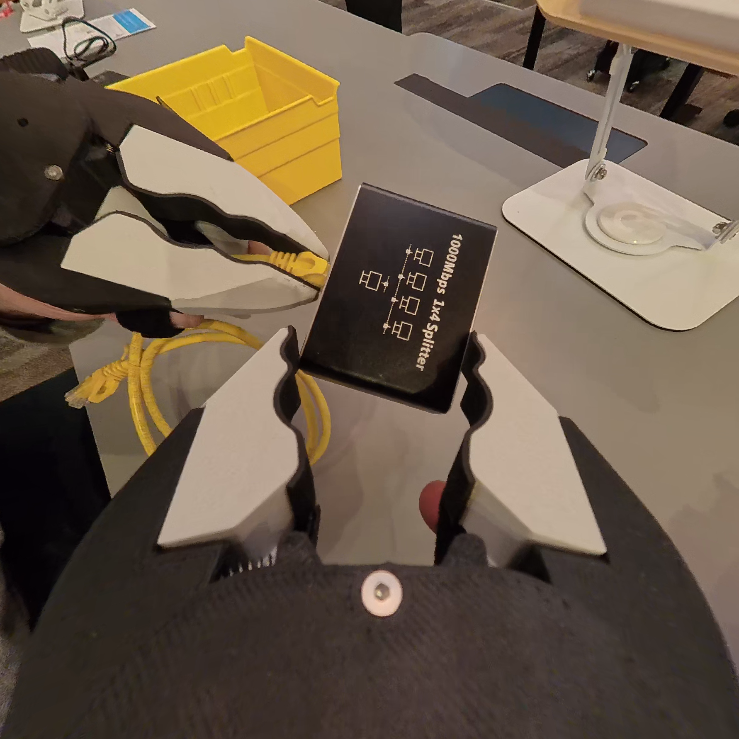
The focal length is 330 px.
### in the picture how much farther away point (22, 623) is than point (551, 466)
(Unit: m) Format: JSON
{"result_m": 0.154}

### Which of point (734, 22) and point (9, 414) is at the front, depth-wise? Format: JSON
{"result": "point (734, 22)"}

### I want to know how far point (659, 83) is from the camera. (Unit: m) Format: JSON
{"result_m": 1.732}

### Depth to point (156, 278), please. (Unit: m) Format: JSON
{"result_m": 0.130}

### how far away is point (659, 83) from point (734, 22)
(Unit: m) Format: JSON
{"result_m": 2.482}

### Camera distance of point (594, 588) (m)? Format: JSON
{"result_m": 0.053}

